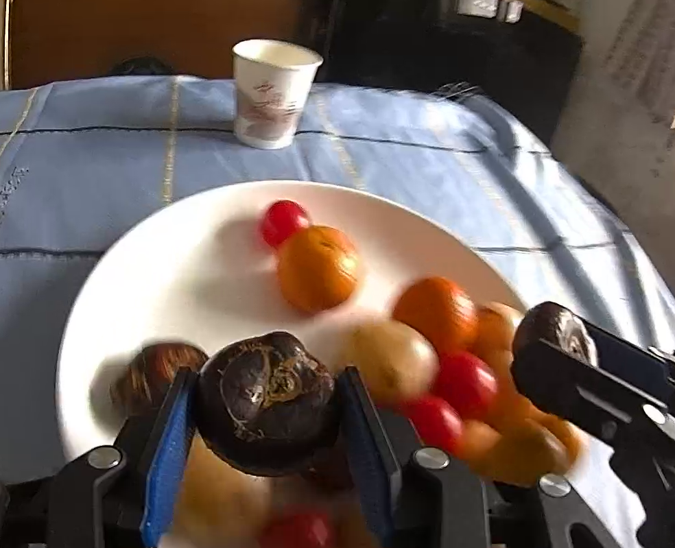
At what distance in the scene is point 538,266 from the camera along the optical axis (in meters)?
0.35

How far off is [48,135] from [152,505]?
367 millimetres

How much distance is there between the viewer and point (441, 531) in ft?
0.19

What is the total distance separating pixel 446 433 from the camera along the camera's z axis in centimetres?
15.8

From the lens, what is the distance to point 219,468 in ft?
0.43

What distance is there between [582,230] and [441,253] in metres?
0.26

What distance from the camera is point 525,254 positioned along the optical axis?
0.36 metres

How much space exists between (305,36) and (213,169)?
37.03 inches

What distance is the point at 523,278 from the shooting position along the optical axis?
0.33m

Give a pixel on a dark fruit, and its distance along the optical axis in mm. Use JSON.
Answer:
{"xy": [265, 403], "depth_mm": 104}

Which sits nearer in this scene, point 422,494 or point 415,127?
point 422,494

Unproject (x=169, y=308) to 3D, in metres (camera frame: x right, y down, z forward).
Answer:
(-0.086, 0.018, 0.204)

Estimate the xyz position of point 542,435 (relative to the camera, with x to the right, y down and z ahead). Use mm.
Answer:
(81, 60, 140)

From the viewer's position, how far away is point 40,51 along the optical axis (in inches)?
31.06

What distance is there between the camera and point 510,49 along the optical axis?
116.8 centimetres

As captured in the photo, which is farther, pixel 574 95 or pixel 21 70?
pixel 574 95

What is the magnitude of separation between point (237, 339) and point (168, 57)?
1.05 meters

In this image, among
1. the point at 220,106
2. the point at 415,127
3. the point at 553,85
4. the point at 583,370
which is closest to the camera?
the point at 583,370
